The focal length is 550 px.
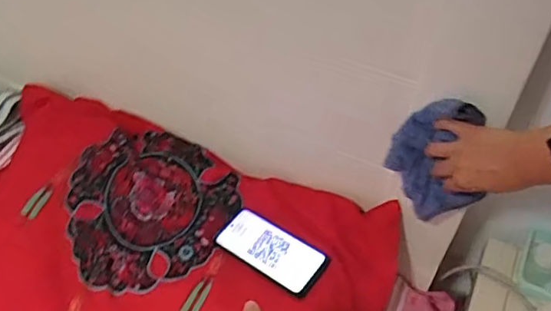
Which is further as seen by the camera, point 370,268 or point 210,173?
point 210,173

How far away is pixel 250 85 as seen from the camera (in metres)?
1.184

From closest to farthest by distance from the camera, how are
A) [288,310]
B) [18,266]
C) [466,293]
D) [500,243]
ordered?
1. [288,310]
2. [18,266]
3. [500,243]
4. [466,293]

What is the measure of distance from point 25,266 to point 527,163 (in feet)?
2.336

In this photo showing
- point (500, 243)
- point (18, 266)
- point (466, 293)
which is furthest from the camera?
point (466, 293)

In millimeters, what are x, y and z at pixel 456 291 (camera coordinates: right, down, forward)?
(364, 274, 1112)

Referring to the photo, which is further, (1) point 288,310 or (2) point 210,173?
(2) point 210,173

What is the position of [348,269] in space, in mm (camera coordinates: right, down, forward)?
(102, 161, 773)

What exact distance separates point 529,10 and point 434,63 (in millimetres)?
168

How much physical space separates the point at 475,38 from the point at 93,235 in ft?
2.055

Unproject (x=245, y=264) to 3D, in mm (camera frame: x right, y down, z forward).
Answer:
(-43, 157, 787)

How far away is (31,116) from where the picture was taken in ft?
3.291

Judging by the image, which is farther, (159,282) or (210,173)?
(210,173)

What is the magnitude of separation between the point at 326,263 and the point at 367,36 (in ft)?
1.203

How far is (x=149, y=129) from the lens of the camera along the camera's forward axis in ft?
3.141

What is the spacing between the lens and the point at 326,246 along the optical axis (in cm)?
79.9

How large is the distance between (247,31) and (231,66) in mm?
118

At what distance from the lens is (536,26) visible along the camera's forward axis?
2.321ft

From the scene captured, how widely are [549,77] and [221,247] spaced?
0.487 meters

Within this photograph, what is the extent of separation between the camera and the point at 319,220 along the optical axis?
2.688ft

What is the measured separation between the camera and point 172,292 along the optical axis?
771 mm

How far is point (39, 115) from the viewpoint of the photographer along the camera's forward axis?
99.3 centimetres

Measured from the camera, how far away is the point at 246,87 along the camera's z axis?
3.940 feet
